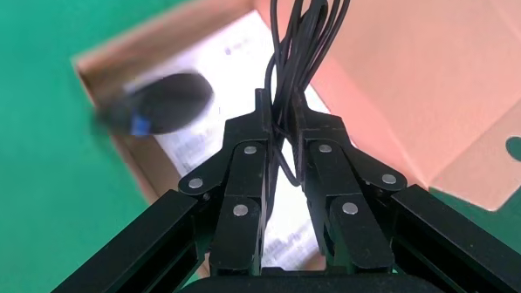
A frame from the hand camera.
Grasp planning: width of the black mouse? Answer in cm. Say it as you would aloud.
=> four centimetres
Tell me how long the black mouse is, end to end. Answer in cm. Say it as you would aloud.
=> nine centimetres
